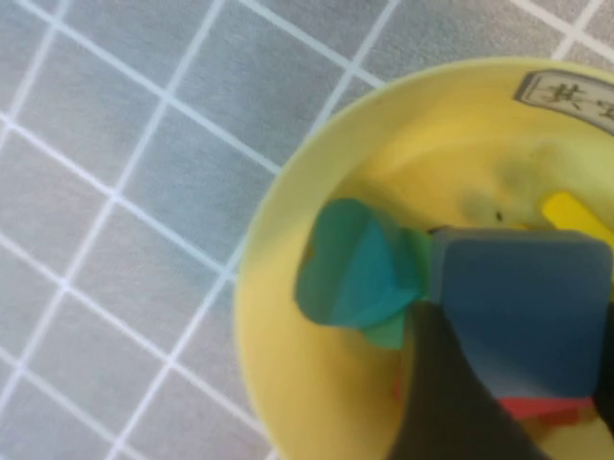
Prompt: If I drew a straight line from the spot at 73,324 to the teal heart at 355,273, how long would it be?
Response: Approx. 12.0 cm.

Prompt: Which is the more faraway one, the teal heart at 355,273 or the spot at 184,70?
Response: The spot at 184,70.

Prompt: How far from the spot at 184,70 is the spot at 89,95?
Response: Approx. 3.9 cm.

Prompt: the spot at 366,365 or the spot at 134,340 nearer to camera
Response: The spot at 366,365.

